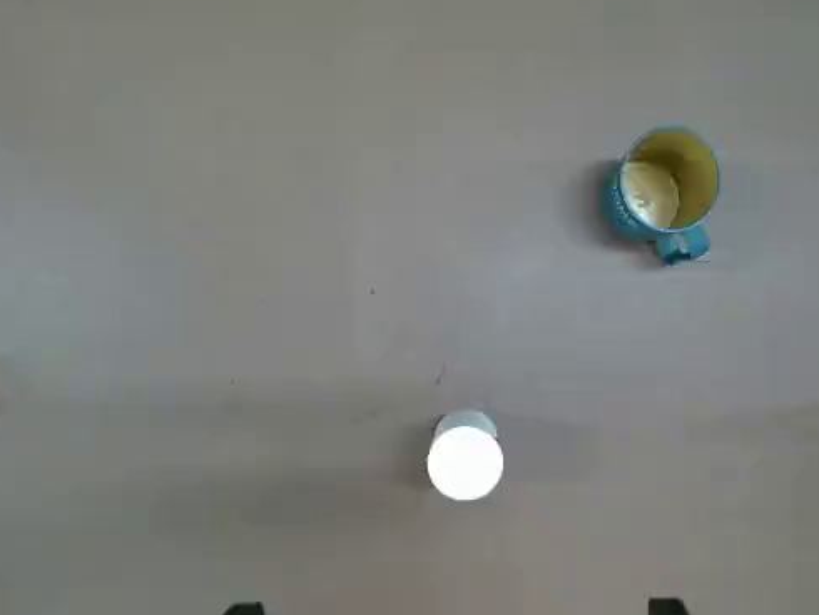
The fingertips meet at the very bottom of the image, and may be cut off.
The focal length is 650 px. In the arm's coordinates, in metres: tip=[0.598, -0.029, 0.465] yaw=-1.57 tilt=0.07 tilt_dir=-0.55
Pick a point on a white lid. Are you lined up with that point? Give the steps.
White lid: pixel (465, 462)
Spot straight below the gripper: (473, 419)
Offset right in the picture: about -0.006 m
Offset up in the picture: about -0.029 m
Picture right, in the arm's axes = (cos(yaw), sin(yaw)) = (cos(-1.57), sin(-1.57)) = (0.001, -1.000)
Picture up, in the arm's axes = (-sin(yaw), cos(yaw)) = (1.000, 0.001)
Move = offset right * picture right + offset up * picture up = -0.006 * (0.001, -1.000) + (-0.029) * (1.000, 0.001) = (-0.029, 0.006) m
New position = tip + move = (0.598, -0.029) + (-0.029, 0.006) = (0.569, -0.023) m
Distance to move = sqrt((-0.029)^2 + 0.006^2) = 0.030 m
Lined up (within 0.02 m)? 0.030 >= 0.02, so no
